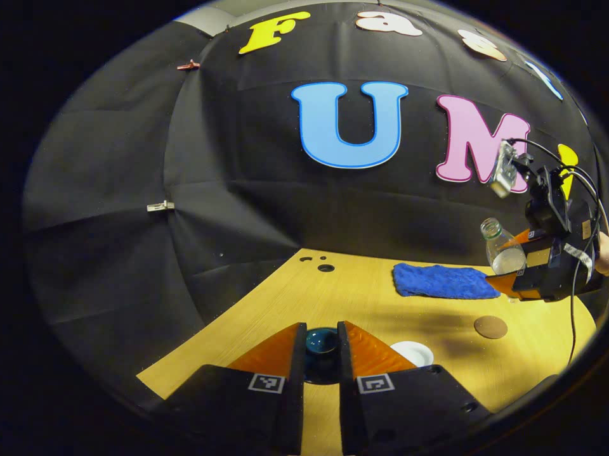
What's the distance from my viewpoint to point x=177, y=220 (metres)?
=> Estimated at 0.628m.
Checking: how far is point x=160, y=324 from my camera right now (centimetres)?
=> 55.2cm.
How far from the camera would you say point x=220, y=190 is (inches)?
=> Roughly 28.4in from the viewpoint.
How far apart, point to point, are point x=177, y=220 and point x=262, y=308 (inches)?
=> Close to 18.7in.
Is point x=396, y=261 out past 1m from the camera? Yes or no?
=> No.
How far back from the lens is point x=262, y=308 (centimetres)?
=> Maybe 43.7cm.
